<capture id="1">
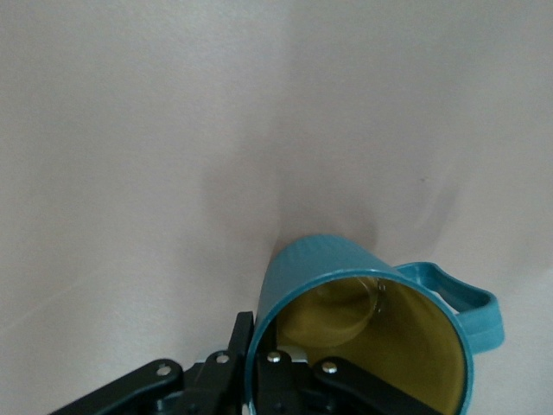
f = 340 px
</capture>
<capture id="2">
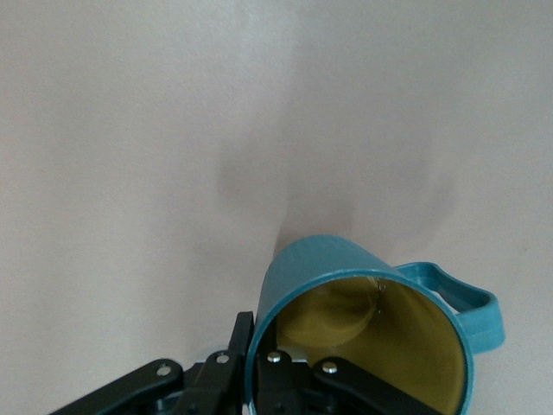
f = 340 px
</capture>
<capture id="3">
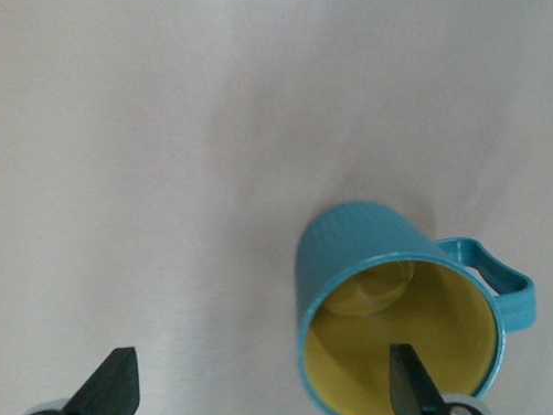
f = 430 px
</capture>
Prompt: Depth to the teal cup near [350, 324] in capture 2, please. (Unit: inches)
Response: Approximately 8.0 inches

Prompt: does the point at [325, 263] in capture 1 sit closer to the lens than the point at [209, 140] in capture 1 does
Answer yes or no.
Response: Yes

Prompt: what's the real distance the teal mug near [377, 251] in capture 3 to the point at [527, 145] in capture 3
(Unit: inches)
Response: Approximately 5.3 inches

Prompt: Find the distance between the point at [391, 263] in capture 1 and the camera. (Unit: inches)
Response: Approximately 8.6 inches

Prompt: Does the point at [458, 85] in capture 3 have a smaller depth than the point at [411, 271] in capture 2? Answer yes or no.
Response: No

